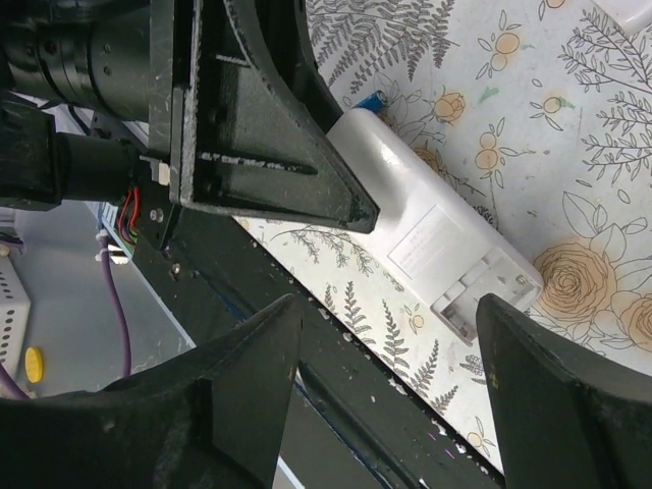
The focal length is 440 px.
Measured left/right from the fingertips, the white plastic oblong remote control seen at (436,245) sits 22 mm to the right.
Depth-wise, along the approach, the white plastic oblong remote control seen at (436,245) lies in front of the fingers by 56 mm.
